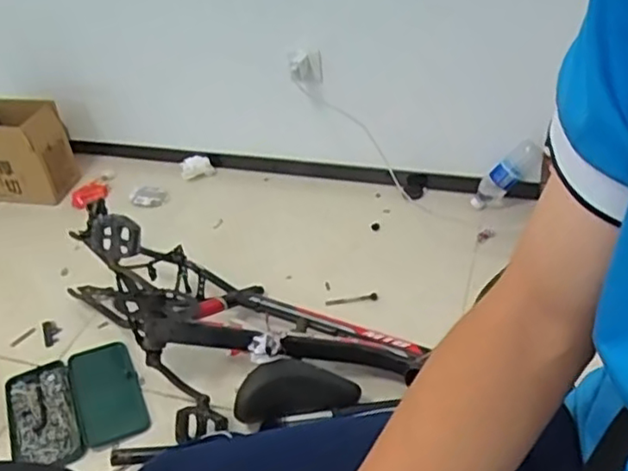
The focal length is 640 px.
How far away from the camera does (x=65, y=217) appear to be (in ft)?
6.070

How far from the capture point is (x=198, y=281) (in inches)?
55.70

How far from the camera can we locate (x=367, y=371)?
1184mm

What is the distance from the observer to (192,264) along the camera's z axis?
4.686 ft

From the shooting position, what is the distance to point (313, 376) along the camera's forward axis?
115.8 centimetres

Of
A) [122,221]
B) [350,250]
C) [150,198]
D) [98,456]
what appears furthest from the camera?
[150,198]

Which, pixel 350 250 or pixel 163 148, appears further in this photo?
pixel 163 148

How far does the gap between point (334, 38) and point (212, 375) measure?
91.3 cm

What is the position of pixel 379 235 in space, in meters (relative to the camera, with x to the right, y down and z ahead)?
(0.165, 0.001, 1.592)

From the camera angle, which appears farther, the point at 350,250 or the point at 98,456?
the point at 350,250

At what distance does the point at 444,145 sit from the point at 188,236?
0.898 m

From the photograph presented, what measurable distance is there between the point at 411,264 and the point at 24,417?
2.895ft

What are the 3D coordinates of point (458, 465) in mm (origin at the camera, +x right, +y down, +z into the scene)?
(76, 121, 334)

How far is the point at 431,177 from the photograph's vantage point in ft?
5.726

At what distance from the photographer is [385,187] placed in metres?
1.718

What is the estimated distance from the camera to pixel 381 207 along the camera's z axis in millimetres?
1696

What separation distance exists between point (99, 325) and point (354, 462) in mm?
1027

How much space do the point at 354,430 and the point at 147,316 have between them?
75.2 centimetres

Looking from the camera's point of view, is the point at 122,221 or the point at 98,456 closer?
the point at 98,456

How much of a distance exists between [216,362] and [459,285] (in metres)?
0.576

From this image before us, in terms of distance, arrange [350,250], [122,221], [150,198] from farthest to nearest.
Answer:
[150,198] > [350,250] > [122,221]

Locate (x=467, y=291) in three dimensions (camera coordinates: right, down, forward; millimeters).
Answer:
(349, 127, 1450)

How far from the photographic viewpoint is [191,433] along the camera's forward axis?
1121 millimetres
